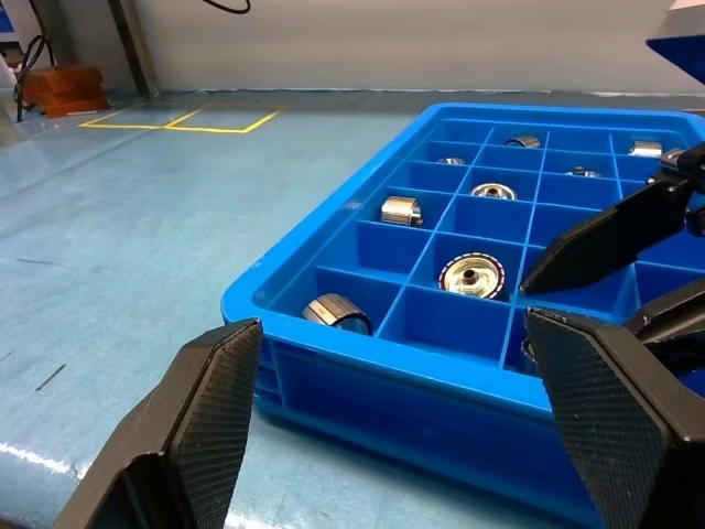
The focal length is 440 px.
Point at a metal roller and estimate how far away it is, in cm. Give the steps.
Pixel: (332, 309)
Opposite edges: (309, 304), (369, 319)
Apparent span = √((369 - 309)² + (319 - 304)²) = 62 px
Physical span ≈ 2.9 cm
Depth = focal length × physical span / apparent span = 440 × 2.9 / 62 = 20.6 cm
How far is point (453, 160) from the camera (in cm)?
37.9
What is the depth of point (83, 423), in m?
0.217
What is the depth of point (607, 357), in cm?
7.5
